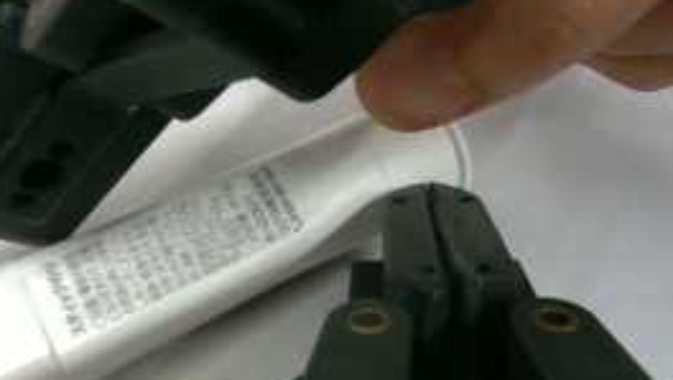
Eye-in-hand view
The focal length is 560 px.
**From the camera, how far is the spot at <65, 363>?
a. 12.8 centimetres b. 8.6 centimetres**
b

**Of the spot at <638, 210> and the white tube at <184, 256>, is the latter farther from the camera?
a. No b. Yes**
a

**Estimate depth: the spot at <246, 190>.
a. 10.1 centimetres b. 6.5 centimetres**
a

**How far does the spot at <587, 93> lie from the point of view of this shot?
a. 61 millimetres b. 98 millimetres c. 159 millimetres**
c

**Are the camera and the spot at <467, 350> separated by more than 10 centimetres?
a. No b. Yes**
a

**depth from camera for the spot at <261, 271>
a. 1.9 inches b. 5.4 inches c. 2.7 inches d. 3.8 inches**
d

